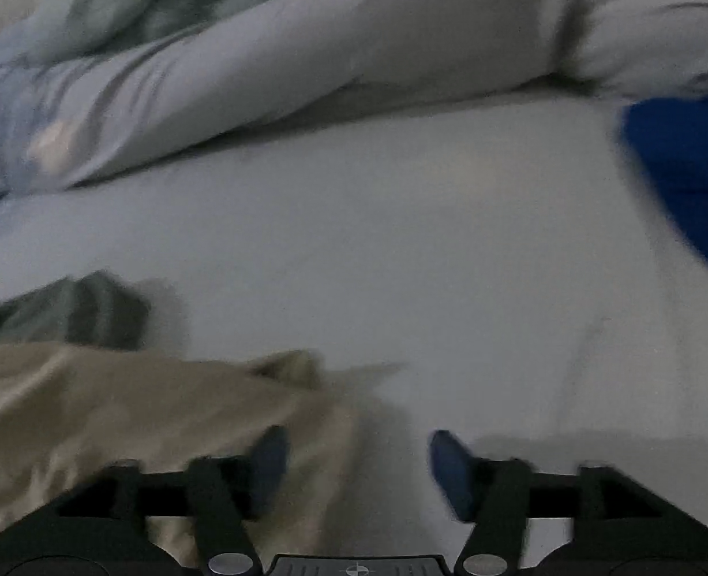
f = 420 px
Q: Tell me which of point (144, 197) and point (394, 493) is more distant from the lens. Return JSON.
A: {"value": "point (144, 197)"}
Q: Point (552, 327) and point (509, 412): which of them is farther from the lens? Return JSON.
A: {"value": "point (552, 327)"}
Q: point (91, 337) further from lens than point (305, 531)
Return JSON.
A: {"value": true}
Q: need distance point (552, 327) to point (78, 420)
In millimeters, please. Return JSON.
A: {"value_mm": 279}
